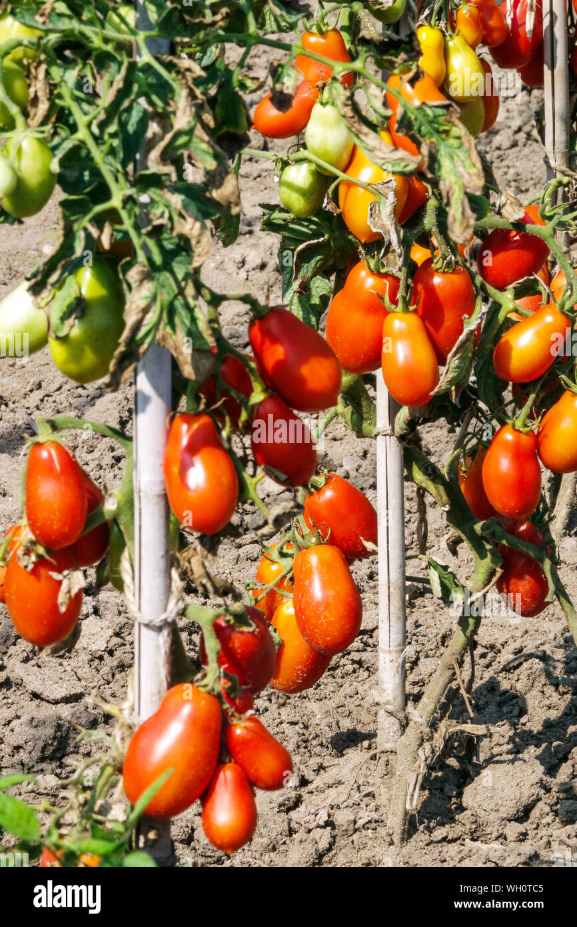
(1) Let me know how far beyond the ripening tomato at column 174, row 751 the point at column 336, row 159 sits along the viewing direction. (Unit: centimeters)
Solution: 22.3
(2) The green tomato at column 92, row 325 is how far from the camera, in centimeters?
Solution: 86.2
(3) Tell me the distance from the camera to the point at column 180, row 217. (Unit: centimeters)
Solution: 83.1
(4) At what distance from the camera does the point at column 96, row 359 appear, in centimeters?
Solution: 87.0
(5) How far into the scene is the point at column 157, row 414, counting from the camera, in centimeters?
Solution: 88.9
